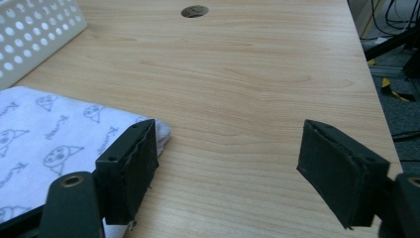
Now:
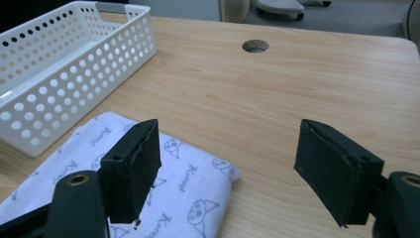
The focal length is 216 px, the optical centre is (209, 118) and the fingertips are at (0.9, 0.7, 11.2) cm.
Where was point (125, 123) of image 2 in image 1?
[38, 96]
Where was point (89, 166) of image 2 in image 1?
out of view
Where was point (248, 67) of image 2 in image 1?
[186, 32]
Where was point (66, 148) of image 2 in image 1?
out of view
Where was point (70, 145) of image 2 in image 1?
out of view
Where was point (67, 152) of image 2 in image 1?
out of view
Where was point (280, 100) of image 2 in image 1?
[219, 58]
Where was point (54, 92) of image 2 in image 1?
out of view
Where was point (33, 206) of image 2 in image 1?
out of view
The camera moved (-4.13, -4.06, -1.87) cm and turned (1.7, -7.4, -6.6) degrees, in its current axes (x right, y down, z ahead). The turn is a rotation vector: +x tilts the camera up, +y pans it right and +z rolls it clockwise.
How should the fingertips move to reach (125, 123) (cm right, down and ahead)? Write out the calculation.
Same point in image 1: (38, 96)
Lens distortion: small
Corrected for the turn = (38, 96) rotated by (-1.7, 7.4, 6.6) degrees = (83, 88)
Shift in x = 83 − 125 = -42 px
Pixels from centre = 83 − 209 = -126 px
Depth = (focal length × move right − pixels from centre × move ahead) / shift = (216 × (-4.13) − (-126) × (-1.87)) / (-42) = (-892.08 − 235.62) / (-42) = -1127.7 / (-42) = 26.9 cm
Right of the camera = (x − centre x) × depth / focal length = (125 − 209) × 26.9 / 216 = -10.5 cm
Down from the camera = (y − centre y) × depth / focal length = (123 − 118) × 26.9 / 216 = 0.6 cm
Offset = (right, down, depth) − fingertips = (-10.5, 0.6, 26.9) − (0.9, 0.7, 11.2) = (-11.4, -0.1, 15.7) cm
Would the fingertips close on that exact spot? no
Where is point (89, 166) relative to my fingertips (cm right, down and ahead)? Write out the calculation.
Same point in image 1: out of view, so can't triangulate
Depth by eye ≈ 22.0 cm
Right of the camera = (x − centre x) × depth / focal length = (89 − 209) × 22.0 / 216 = -12.2 cm
Down from the camera = (y − centre y) × depth / focal length = (166 − 118) × 22.0 / 216 = 4.9 cm
Offset = (right, down, depth) − fingertips = (-12.2, 4.9, 22.0) − (0.9, 0.7, 11.2) = (-13.1, 4.2, 10.8) cm
Would the fingertips close on that exact spot? no
